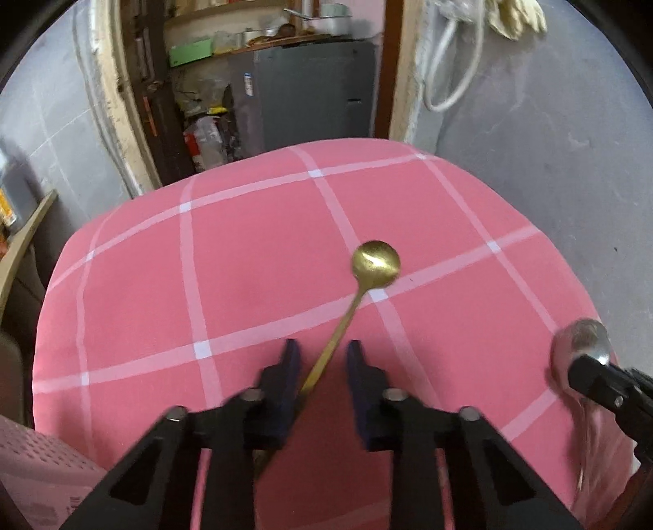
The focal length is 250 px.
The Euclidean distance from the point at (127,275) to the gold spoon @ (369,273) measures 15.8cm.
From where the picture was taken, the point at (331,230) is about 15.4cm away.
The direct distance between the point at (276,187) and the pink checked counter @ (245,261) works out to 6.4cm.
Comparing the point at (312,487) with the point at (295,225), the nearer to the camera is the point at (312,487).
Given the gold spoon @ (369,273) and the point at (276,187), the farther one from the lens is the point at (276,187).
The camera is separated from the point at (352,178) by 17.7cm.
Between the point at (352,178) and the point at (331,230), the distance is 5.5cm.
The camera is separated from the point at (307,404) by 10.6cm.
